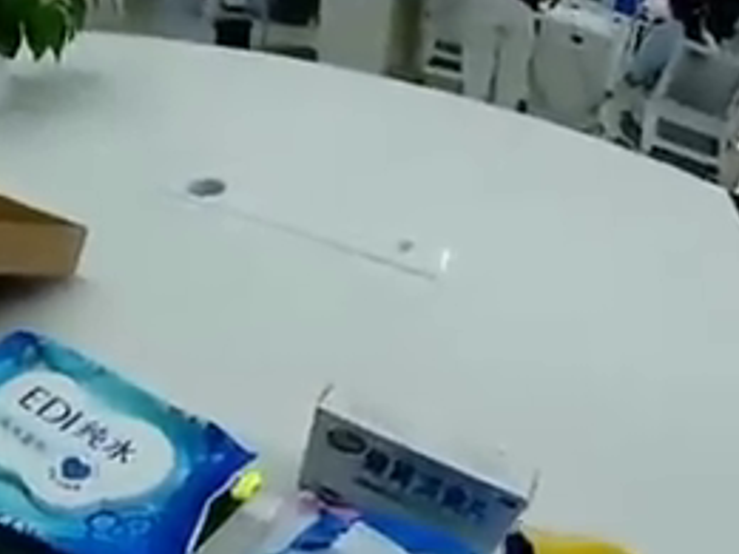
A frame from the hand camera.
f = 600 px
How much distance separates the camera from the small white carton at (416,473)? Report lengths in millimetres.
280 mm.
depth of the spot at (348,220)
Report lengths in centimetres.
58.3 cm.
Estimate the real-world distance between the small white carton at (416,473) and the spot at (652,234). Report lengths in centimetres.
55.4 cm.
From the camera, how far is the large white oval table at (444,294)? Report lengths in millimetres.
504 mm.
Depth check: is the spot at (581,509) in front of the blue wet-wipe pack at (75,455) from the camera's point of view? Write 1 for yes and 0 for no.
0
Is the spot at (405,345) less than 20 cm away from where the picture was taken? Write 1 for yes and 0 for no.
0
